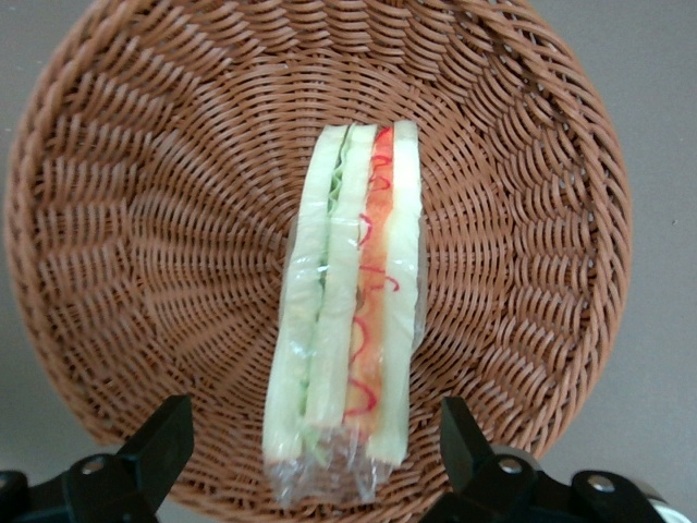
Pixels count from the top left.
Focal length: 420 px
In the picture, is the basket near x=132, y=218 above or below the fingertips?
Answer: Above.
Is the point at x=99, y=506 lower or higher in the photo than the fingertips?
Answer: Lower.
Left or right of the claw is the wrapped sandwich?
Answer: Right.
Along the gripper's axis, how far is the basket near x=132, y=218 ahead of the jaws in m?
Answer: 0.092 m.
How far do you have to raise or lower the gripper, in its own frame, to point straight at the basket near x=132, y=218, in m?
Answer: Up 0.066 m.
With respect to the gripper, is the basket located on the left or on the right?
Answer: Left.
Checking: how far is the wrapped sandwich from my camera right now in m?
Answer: 0.150 m.
